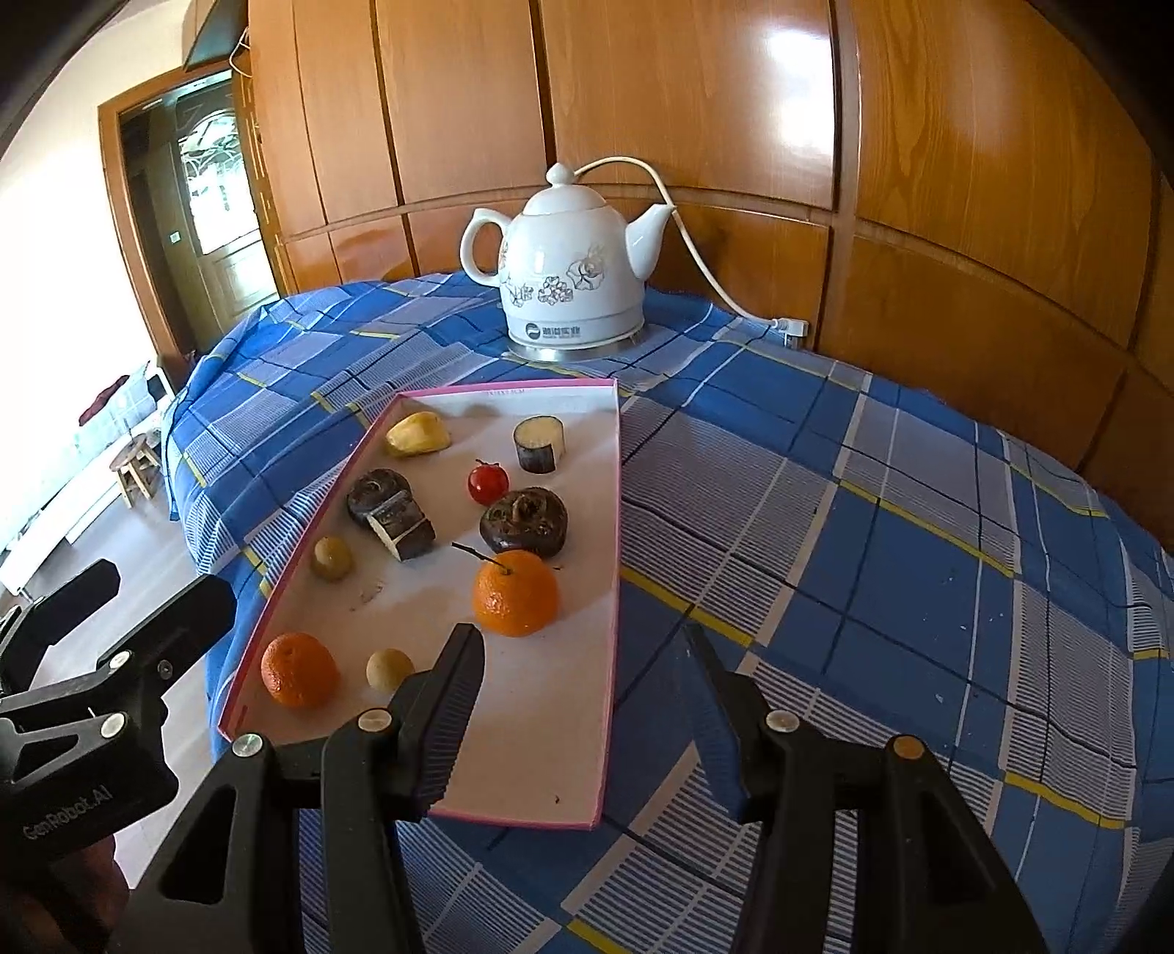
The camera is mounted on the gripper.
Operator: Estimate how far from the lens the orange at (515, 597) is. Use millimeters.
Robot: 199 mm
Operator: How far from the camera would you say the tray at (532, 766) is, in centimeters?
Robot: 17.0 cm
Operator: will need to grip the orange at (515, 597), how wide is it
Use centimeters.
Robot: 4.0 cm
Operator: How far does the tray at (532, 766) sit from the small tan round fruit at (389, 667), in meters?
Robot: 0.078 m
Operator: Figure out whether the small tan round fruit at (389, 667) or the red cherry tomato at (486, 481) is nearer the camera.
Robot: The small tan round fruit
